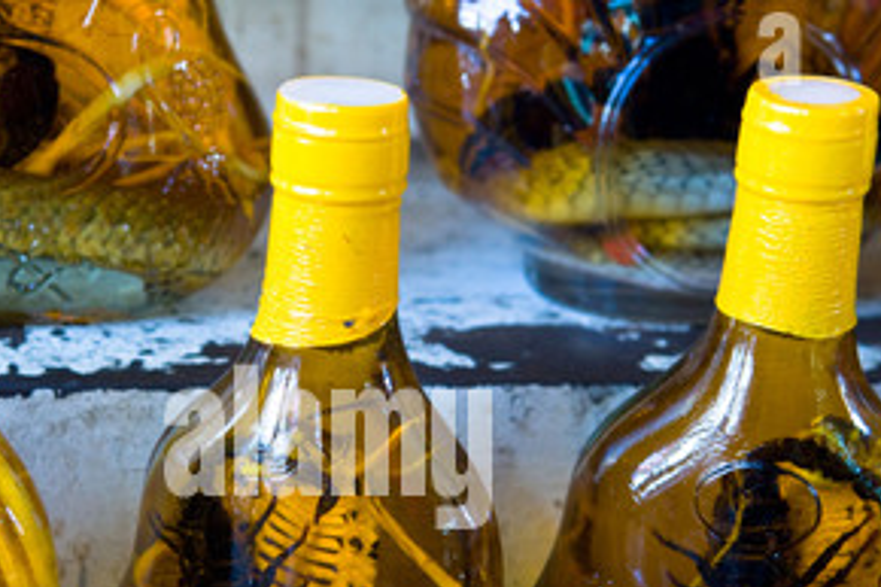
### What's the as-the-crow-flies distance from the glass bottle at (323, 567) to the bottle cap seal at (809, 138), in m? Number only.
0.156

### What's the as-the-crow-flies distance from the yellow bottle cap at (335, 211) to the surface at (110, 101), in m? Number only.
0.127

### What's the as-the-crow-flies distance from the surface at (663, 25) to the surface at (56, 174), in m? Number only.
0.167

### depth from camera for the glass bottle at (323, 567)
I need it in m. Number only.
0.702

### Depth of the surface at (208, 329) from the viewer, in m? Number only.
0.809

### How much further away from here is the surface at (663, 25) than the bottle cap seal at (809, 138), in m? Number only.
0.104

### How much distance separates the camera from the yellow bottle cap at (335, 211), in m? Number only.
0.659

